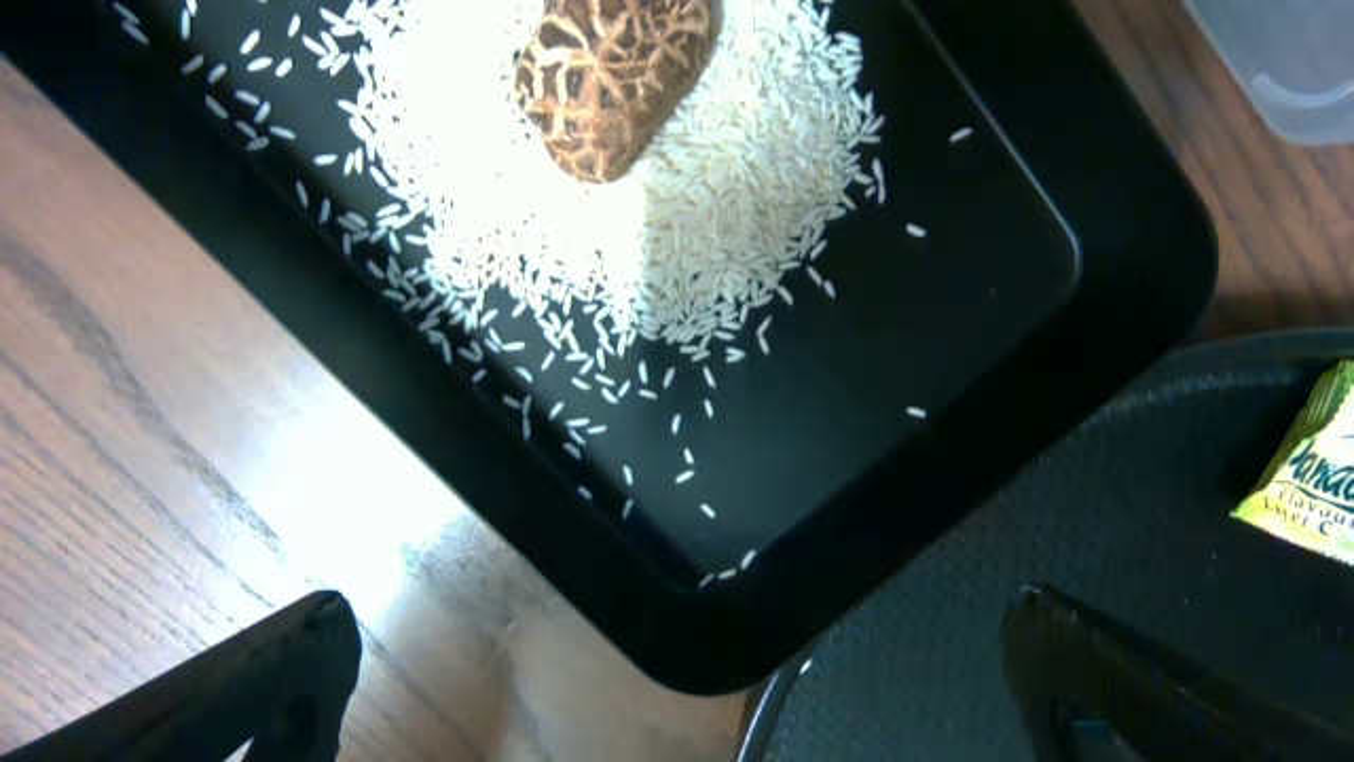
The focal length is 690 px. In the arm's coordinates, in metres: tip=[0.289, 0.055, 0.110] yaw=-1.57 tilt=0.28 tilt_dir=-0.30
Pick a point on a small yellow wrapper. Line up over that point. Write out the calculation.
Small yellow wrapper: pixel (1300, 506)
Where the gripper would land: (645, 419)
Gap right in the image ≈ 0.208 m
Gap up in the image ≈ -0.026 m
Image right, in the arm's axes = (cos(yaw), sin(yaw)) = (cos(-1.57), sin(-1.57)) = (0.001, -1.000)
Image up, in the arm's axes = (-sin(yaw), cos(yaw)) = (1.000, 0.001)
Move = gap right * image right + gap up * image up = 0.208 * (0.001, -1.000) + (-0.026) * (1.000, 0.001) = (-0.026, -0.208) m
Target = tip + move = (0.289, 0.055) + (-0.026, -0.208) = (0.263, -0.153) m
Length of the move = sqrt((-0.026)^2 + (-0.208)^2) = 0.210 m
Already lined up (within 0.02 m)? 0.210 >= 0.02, so no
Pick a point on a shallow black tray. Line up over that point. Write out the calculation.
Shallow black tray: pixel (1003, 320)
Where the gripper would land: (645, 419)
Gap right in the image ≈ 0.110 m
Gap up in the image ≈ 0.032 m
Image right, in the arm's axes = (cos(yaw), sin(yaw)) = (cos(-1.57), sin(-1.57)) = (0.001, -1.000)
Image up, in the arm's axes = (-sin(yaw), cos(yaw)) = (1.000, 0.001)
Move = gap right * image right + gap up * image up = 0.110 * (0.001, -1.000) + 0.032 * (1.000, 0.001) = (0.032, -0.110) m
Target = tip + move = (0.289, 0.055) + (0.032, -0.110) = (0.321, -0.055) m
Length of the move = sqrt(0.032^2 + (-0.110)^2) = 0.115 m
Already lined up (within 0.02 m)? 0.115 >= 0.02, so no
